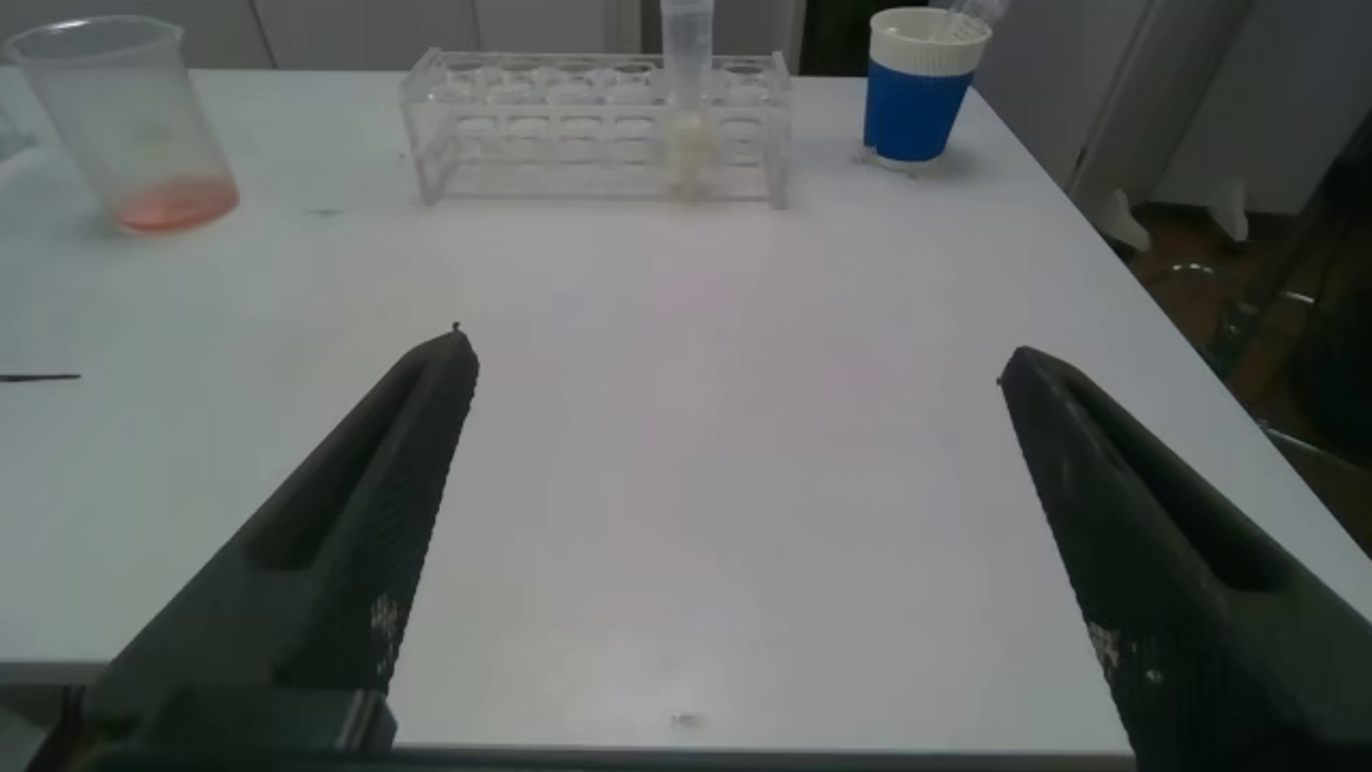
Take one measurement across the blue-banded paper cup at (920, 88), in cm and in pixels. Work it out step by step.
True size ≈ 6.2 cm
Edge pixels: (869, 85), (965, 92)
Size in the image = sqrt((965 - 869)^2 + (92 - 85)^2) = 96 px
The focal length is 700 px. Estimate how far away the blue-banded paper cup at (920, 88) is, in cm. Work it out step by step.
Depth = focal length * true size / size in the image = 700 * 6.2 / 96 = 45.2 cm
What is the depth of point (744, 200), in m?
0.461
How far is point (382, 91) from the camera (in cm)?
59.2
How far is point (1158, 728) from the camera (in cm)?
8.0
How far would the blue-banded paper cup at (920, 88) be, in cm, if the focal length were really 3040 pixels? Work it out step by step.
Depth = focal length * true size / size in the image = 3040 * 6.2 / 96 = 196.3 cm
